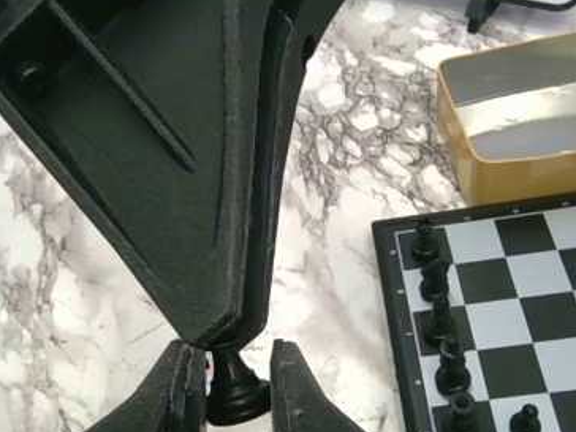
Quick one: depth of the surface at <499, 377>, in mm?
Close to 379 mm.
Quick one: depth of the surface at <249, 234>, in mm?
Close to 150 mm.
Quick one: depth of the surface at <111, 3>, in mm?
Close to 156 mm.
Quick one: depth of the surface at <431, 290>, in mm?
Close to 417 mm.
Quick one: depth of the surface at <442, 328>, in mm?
Close to 400 mm.
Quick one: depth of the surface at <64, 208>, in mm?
Close to 554 mm.
